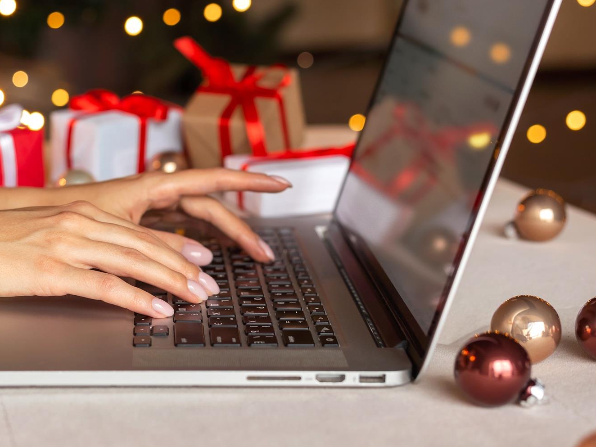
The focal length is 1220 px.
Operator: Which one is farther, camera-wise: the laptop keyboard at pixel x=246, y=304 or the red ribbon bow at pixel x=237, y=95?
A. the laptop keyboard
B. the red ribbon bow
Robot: B.
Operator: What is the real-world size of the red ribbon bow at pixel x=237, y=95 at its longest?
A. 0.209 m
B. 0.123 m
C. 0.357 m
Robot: B.
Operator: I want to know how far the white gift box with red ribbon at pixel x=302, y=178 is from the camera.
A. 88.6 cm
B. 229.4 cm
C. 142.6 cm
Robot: A.
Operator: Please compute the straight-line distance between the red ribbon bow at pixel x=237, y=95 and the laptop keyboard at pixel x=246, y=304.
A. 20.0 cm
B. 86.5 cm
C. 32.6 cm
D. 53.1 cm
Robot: C.
